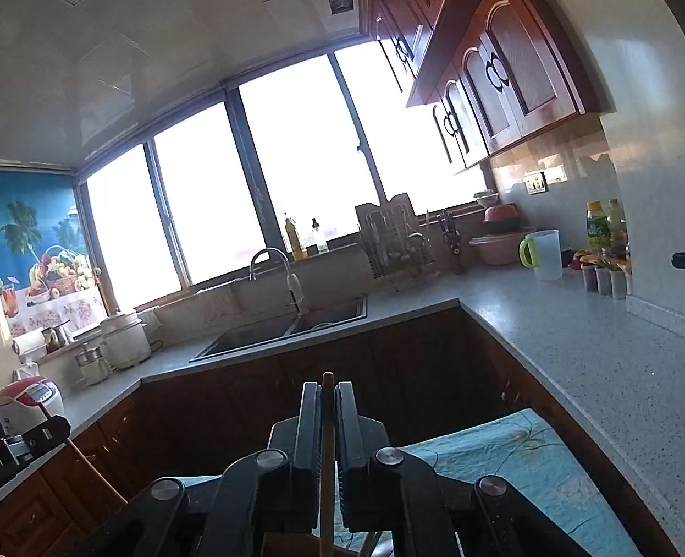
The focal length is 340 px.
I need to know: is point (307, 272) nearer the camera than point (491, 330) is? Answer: No.
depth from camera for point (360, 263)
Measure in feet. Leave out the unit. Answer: 5.5
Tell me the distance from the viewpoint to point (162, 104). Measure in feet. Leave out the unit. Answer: 5.8
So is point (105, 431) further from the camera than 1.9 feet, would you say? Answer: Yes.
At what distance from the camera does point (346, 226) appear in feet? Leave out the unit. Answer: 6.2
